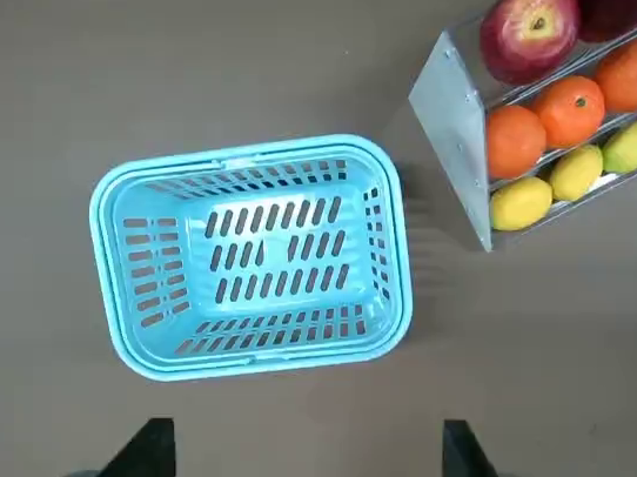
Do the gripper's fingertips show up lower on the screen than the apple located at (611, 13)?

Yes.

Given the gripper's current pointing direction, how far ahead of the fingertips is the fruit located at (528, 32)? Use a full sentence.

Only counting the approach direction, the fruit located at (528, 32) is forward of the fingertip plane by 0.242 meters.

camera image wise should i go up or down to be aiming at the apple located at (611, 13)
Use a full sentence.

Judging by the wrist camera, the tool tip reaches alignment with the apple located at (611, 13) by moving up.

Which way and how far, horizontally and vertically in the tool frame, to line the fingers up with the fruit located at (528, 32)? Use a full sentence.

To center the fruit located at (528, 32) on the tool axis, the gripper moves 0.160 meters to the right and 0.222 meters up.

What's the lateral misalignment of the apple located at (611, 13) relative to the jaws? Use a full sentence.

The horizontal offset in the image from the tool tip to the apple located at (611, 13) is 0.231 meters to the right.

